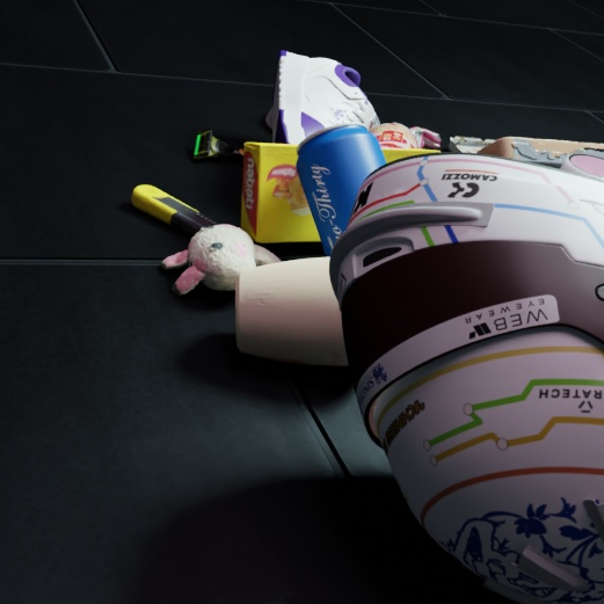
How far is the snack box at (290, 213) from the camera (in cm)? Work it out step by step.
Opposite edges: (244, 144), (439, 153)
Physical span ≈ 18.9 cm
Span in the image = √((439 − 244)² + (153 − 144)²) = 195 px
Focal length ≈ 1060 px
Distance from the camera = focal length × physical span ÷ span in the image = 1060 × 18.9 ÷ 195 = 102.7 cm
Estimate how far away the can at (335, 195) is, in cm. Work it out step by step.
Opposite edges: (300, 142), (336, 243)
Physical span ≈ 9.5 cm
Span in the image = √((336 − 300)² + (243 − 142)²) = 107 px
Distance from the camera = focal length × physical span ÷ span in the image = 1060 × 9.5 ÷ 107 = 94.1 cm
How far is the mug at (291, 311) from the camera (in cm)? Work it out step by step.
Opposite edges: (235, 311), (340, 311)
Physical span ≈ 8.3 cm
Span in the image = 340 − 235 = 105 px
Distance from the camera = focal length × physical span ÷ span in the image = 1060 × 8.3 ÷ 105 = 83.8 cm
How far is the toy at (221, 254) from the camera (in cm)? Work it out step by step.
Opposite edges: (174, 289), (252, 239)
Physical span ≈ 8.0 cm
Span in the image = √((252 − 174)² + (289 − 239)²) = 93 px
Distance from the camera = focal length × physical span ÷ span in the image = 1060 × 8.0 ÷ 93 = 91.2 cm
